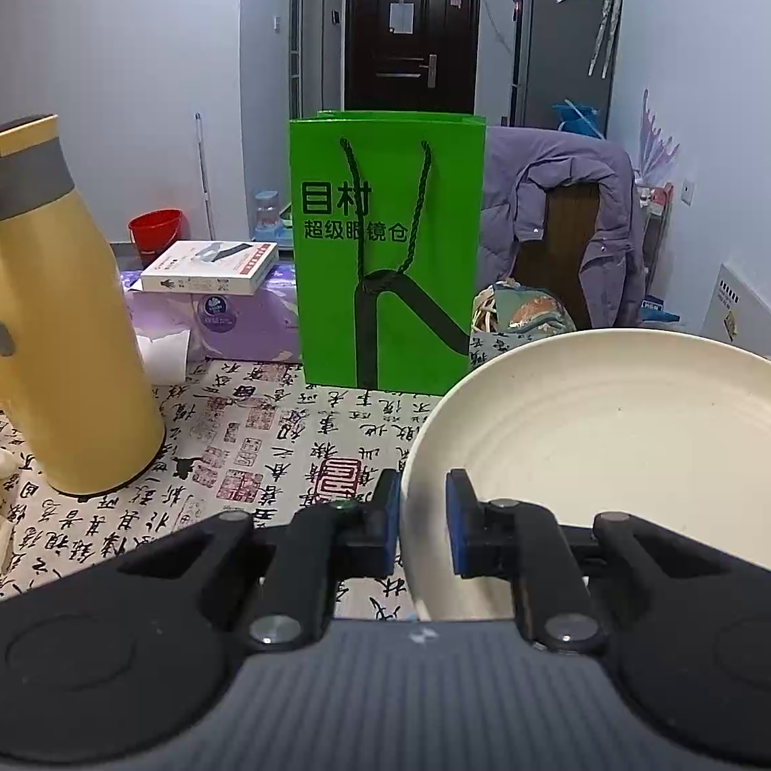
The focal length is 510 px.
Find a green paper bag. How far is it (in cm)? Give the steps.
Position in the image: (384, 250)
Endpoints: (293, 246), (475, 256)
Apparent span = √((475 - 293)² + (256 - 246)²) = 182 px
True span ≈ 17.2 cm
Depth = focal length · true span / apparent span = 510 · 17.2 / 182 = 48.2 cm
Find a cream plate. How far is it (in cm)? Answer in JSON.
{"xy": [696, 436], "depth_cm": 19.8}
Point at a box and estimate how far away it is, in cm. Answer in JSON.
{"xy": [256, 326], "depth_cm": 53.8}
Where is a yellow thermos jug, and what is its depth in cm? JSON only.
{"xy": [42, 293], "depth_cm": 28.9}
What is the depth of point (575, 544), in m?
0.09
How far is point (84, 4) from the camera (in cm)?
189.2
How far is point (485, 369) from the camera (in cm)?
19.9
